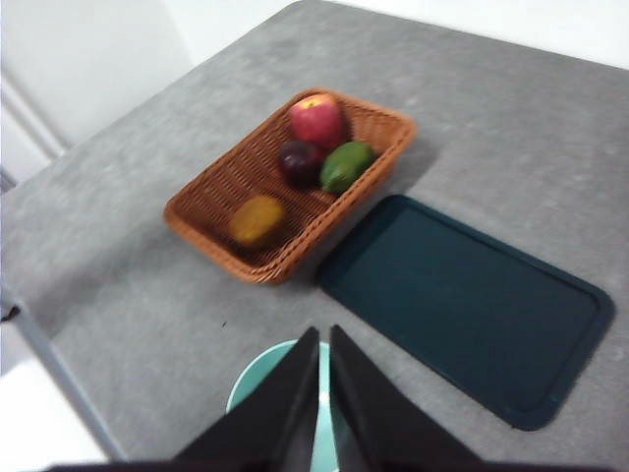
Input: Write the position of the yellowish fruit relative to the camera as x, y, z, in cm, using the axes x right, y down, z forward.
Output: (-7.4, -1.7, 50.8)
